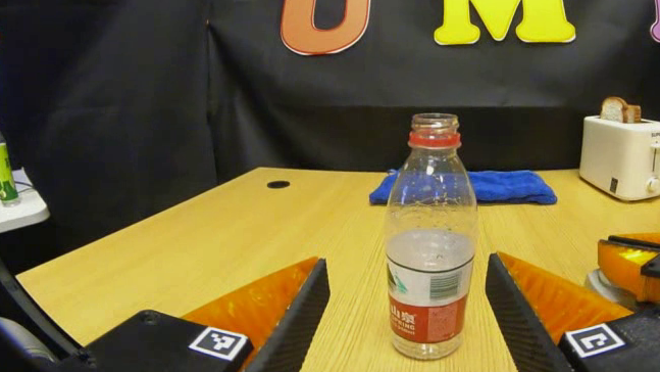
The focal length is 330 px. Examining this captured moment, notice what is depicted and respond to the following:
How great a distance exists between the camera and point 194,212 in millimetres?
575

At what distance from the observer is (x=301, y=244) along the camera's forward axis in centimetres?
44.7

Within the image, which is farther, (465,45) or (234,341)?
(465,45)

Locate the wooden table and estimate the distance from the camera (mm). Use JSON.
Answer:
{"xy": [242, 234], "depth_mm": 488}

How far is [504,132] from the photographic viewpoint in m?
0.609

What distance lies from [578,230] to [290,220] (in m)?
0.435

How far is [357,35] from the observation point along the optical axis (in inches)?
26.81

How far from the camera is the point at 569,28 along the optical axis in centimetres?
47.9

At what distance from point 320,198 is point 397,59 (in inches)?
14.79

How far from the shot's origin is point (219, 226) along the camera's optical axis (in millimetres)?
518

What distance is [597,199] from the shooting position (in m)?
0.417

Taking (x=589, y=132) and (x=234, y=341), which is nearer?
(x=234, y=341)

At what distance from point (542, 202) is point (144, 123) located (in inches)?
35.71

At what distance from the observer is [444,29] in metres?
0.584

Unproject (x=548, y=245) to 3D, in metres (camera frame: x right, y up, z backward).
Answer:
(0.263, -0.099, -0.338)

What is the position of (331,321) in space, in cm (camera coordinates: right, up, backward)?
(-0.7, -14.5, -28.6)

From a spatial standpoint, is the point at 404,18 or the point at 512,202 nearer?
the point at 512,202

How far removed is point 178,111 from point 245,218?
46.5 centimetres
